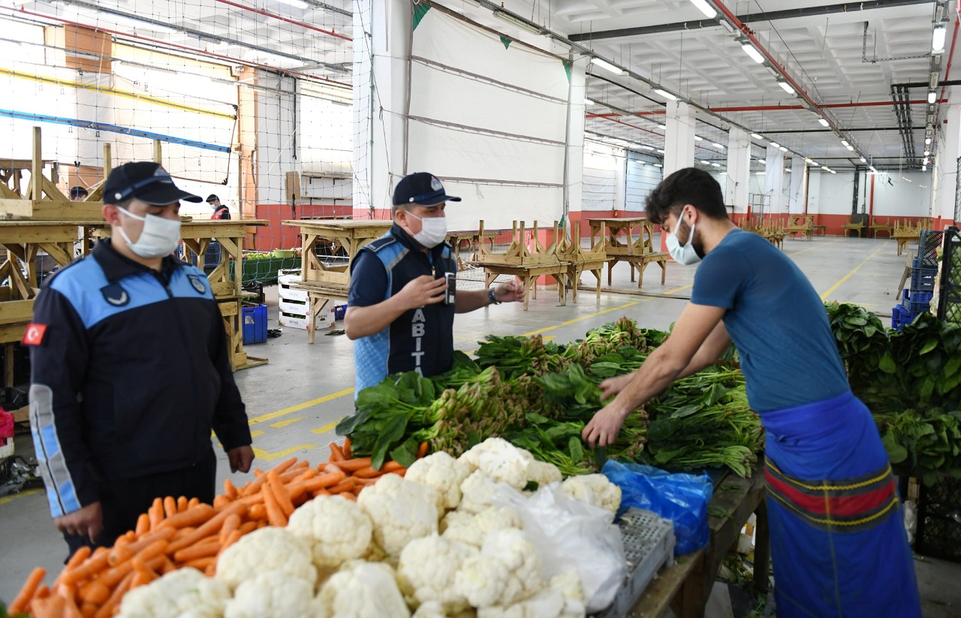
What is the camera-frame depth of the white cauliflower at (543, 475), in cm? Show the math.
Edges: (528, 476), (562, 476)
Actual size parallel to the image plane ≈ 11.0 cm
Size in pixels = 562 - 528 = 34 px
Focal length ≈ 690 px
Depth = focal length × actual size / size in pixels = 690 × 11.0 / 34 = 223.2 cm
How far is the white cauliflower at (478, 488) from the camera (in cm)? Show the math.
Edges: (477, 468), (477, 513)
Actual size parallel to the image plane ≈ 12.7 cm
Size in pixels = 513 - 468 = 45 px
Depth = focal length × actual size / size in pixels = 690 × 12.7 / 45 = 194.7 cm
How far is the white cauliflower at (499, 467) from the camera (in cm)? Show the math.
Edges: (463, 453), (525, 486)
Actual size parallel to the image plane ≈ 22.0 cm
Size in pixels = √((525 - 463)² + (486 - 453)²) = 70 px
Depth = focal length × actual size / size in pixels = 690 × 22.0 / 70 = 216.9 cm
